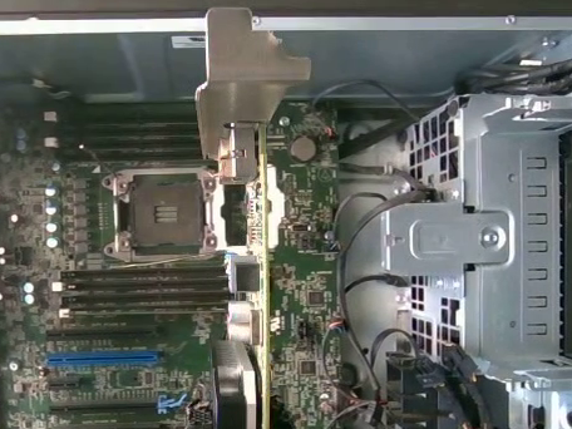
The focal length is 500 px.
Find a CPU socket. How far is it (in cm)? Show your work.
Position in the image: (162, 205)
Opposite edges: (115, 215), (213, 213)
Size in pixels = √((213 - 115)² + (215 - 213)²) = 98 px
True size ≈ 8.0 cm
Depth = focal length · true size / size in pixels = 500 · 8.0 / 98 = 40.8 cm
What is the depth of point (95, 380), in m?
0.410
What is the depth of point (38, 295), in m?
0.405
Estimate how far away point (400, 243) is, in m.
0.332
